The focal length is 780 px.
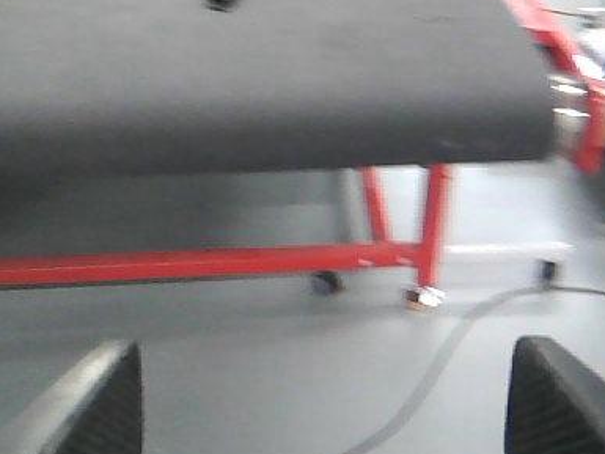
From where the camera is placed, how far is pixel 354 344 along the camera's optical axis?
5.351 feet

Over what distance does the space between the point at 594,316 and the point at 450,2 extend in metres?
1.065

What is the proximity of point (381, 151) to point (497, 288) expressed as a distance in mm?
1141

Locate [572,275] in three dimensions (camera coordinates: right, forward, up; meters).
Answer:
(0.631, 1.816, -0.114)

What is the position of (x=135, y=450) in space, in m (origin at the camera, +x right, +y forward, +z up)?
(-0.024, 0.117, -0.033)

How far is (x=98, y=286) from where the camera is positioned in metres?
1.779

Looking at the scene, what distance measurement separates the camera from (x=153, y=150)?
722 millimetres

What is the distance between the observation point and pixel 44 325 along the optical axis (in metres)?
1.699

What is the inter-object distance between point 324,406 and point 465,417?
0.269m

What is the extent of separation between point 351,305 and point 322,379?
0.700ft

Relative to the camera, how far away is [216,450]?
4.701 feet

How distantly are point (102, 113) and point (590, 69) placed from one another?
0.474 meters

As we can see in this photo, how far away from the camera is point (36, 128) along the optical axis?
0.711m

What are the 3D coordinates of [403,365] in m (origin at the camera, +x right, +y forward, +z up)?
(0.204, 1.587, -0.281)

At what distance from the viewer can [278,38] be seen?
2.622ft

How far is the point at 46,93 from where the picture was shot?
728mm

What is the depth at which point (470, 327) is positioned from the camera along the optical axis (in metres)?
1.670

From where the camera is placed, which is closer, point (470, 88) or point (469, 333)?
point (470, 88)

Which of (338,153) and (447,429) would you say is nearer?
(338,153)

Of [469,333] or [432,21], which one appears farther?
[469,333]

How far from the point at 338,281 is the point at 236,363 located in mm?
318
